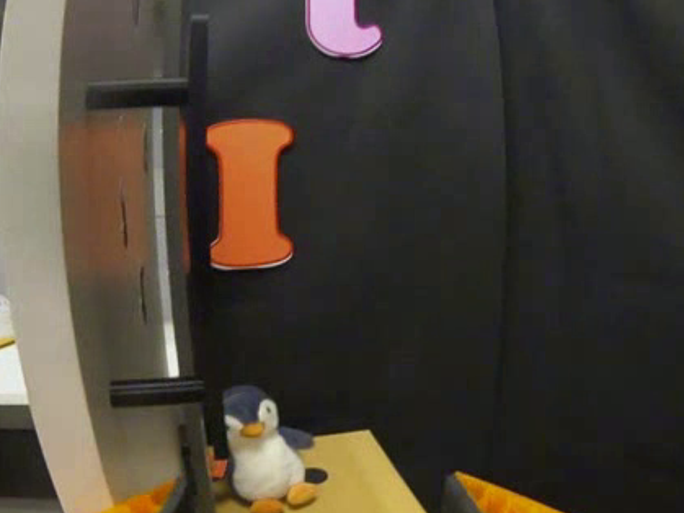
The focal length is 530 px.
Operator: Camera-to-little toy penguin @ (263, 453) range (mm)? Format: JSON
Robot: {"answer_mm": 679}
Operator: Depth reading at the point at (392, 404) (mm)? Format: JSON
Robot: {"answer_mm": 1094}
Operator: What's the depth to the point at (497, 18) (mm)? Format: JSON
Robot: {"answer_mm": 1042}
Operator: Straight-line distance, the point at (392, 263) to the little toy penguin @ (263, 453) (mm)? Format: JSON
Robot: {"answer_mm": 518}
Operator: From the viewpoint of this shot, is the point at (242, 98) under 2000 mm away? Format: JSON
Robot: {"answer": true}
Operator: what's the real distance the point at (435, 200) to the point at (242, 98)
In mm, please. Format: JSON
Robot: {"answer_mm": 439}
Operator: what is distance of the point at (255, 257) to the camera
In mm, please. Format: JSON
Robot: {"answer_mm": 1006}
